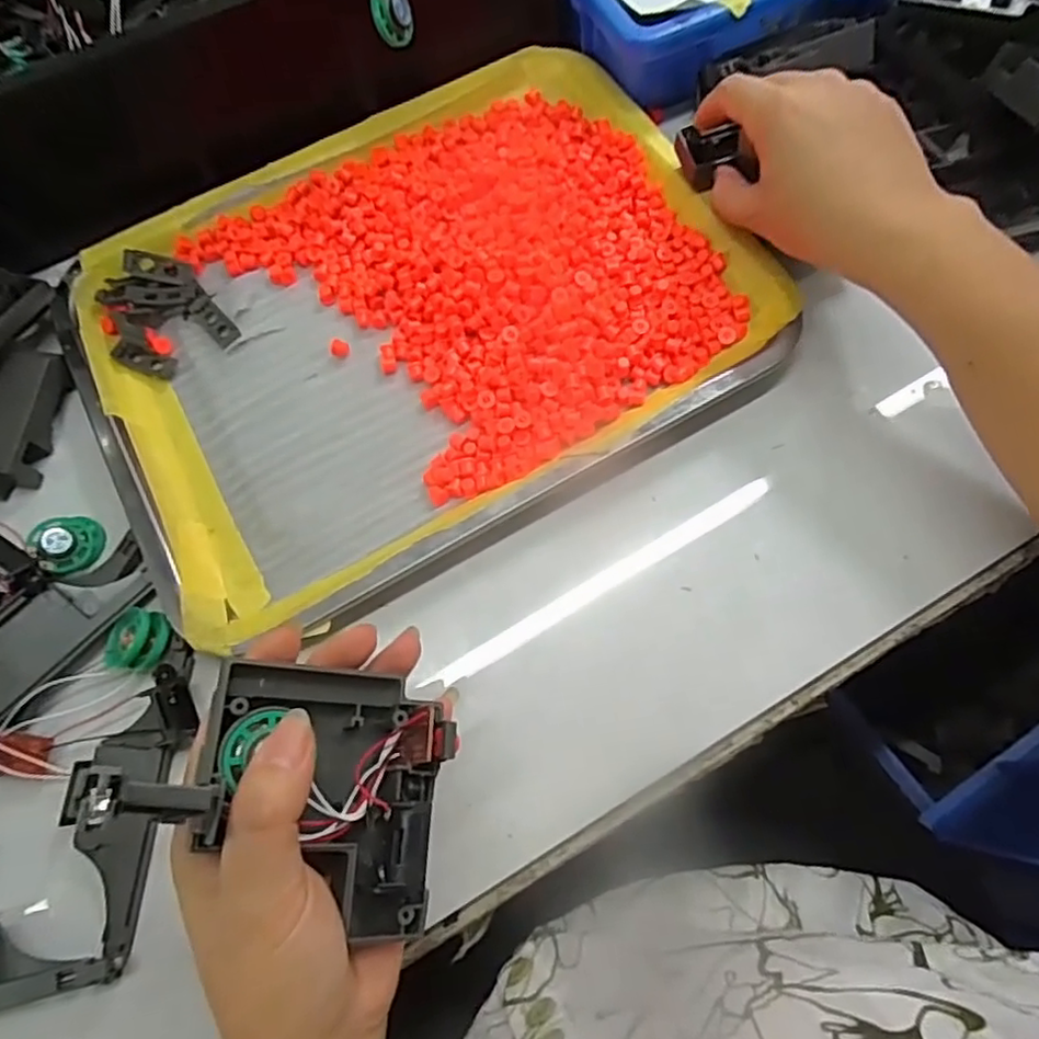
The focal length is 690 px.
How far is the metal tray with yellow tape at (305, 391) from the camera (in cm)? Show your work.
Edges: (144, 560), (782, 265)
Real size ≈ 37.9 cm
Apparent size = √((782 − 144)² + (560 − 265)²) = 703 px
Distance = focal length × real size / apparent size = 690 × 37.9 / 703 = 37.2 cm
